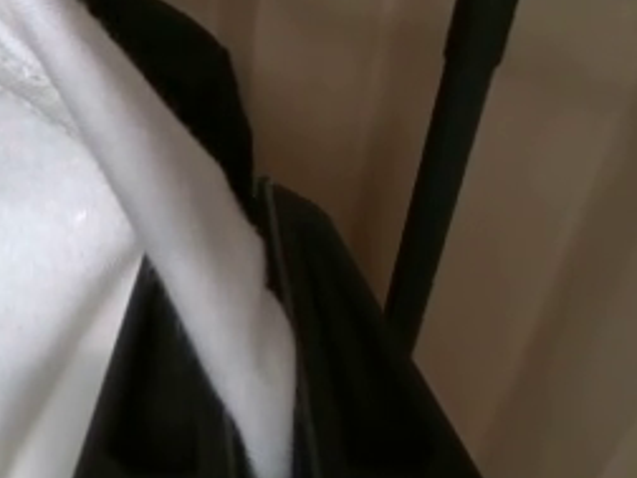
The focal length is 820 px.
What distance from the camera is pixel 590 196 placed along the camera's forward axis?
30.58 inches

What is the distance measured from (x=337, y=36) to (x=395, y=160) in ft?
0.451

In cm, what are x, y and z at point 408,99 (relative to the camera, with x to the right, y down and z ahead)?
(7.7, -12.3, 74.9)

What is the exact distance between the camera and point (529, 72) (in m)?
0.715

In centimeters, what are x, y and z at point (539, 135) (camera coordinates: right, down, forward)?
(18.8, -8.9, 75.1)

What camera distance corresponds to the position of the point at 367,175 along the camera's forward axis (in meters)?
0.816

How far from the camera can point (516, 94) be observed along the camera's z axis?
0.731 meters

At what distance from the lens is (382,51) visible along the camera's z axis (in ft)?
2.364

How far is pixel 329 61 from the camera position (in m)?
0.741

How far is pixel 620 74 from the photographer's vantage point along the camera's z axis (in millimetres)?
696

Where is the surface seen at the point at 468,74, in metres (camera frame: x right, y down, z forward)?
(0.055, -0.062, 0.323)

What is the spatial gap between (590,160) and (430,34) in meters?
0.181

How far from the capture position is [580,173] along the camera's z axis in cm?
76.6

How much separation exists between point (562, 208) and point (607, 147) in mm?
75

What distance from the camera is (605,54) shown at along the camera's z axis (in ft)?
2.258
